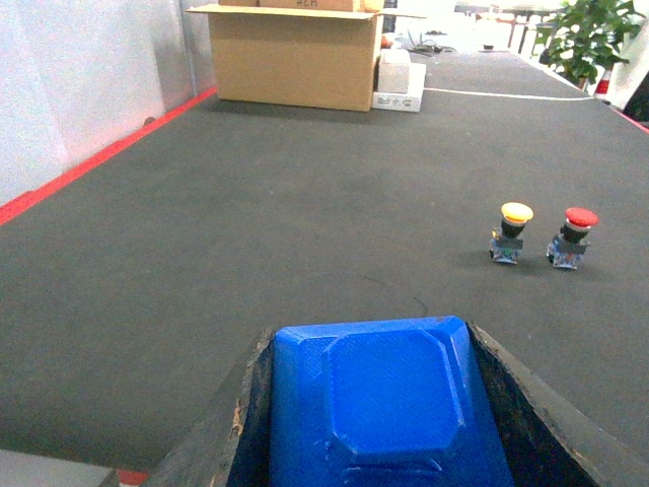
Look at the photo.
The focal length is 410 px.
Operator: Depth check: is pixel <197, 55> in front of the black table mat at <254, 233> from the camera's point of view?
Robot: no
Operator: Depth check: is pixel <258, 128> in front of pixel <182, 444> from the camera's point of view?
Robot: no
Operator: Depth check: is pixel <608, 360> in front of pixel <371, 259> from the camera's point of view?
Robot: yes
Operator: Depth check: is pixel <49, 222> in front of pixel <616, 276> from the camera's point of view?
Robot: no
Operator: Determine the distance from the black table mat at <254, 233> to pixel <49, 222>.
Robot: 32.4 centimetres
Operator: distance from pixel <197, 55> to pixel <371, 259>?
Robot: 102.3 centimetres
